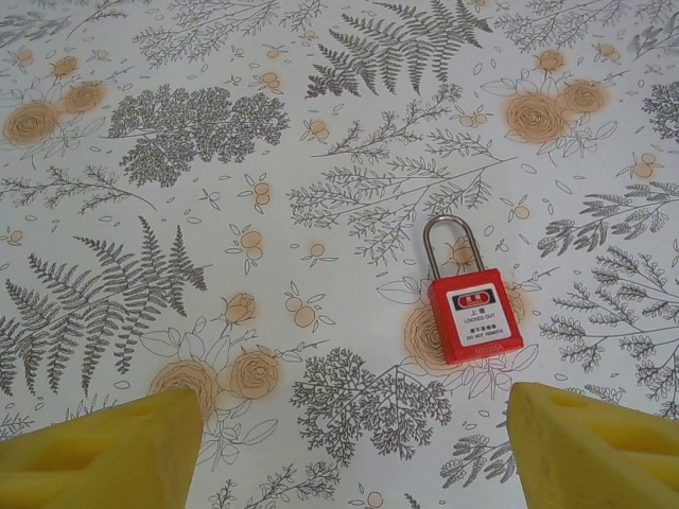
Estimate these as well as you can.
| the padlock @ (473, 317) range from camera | 21.9 cm. |
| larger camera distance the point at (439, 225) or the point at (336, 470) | The point at (439, 225). |
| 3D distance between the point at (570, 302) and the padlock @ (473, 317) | 6.8 cm. |
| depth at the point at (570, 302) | 24.0 cm. |
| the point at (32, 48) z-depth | 33.2 cm. |
